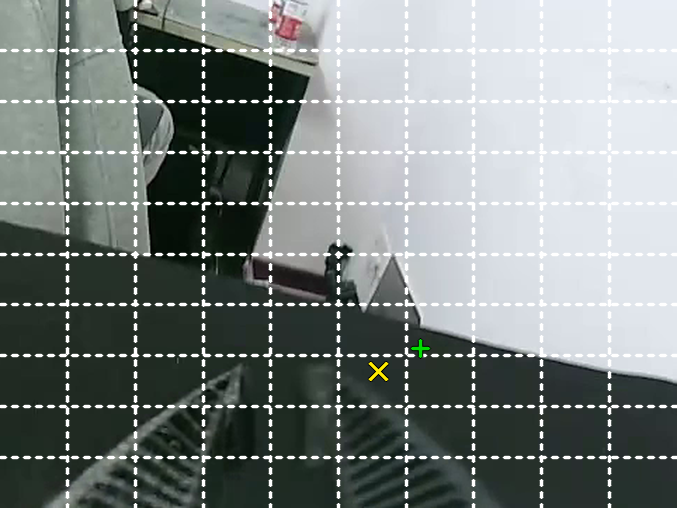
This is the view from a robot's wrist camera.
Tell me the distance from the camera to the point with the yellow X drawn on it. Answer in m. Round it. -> roughly 0.43 m
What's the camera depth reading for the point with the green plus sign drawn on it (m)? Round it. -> roughly 0.47 m
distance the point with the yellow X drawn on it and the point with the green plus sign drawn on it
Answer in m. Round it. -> roughly 0.05 m
